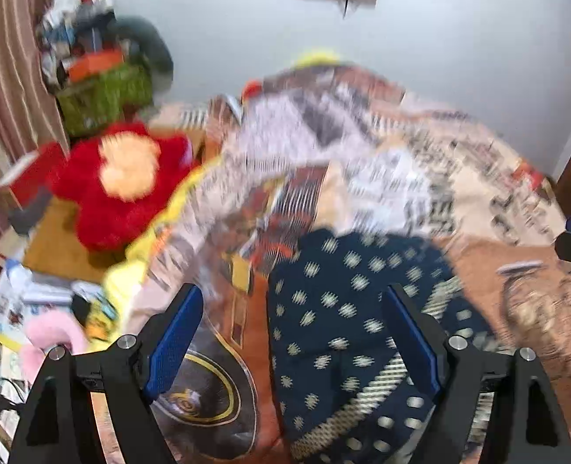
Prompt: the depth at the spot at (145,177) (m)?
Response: 0.41 meters

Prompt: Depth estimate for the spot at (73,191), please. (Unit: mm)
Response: 350 millimeters

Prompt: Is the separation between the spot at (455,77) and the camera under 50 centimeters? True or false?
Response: False

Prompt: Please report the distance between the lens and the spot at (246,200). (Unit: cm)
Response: 38 centimeters

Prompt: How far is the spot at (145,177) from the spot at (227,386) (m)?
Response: 0.35 meters

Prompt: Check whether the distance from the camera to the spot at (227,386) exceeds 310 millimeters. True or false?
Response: False

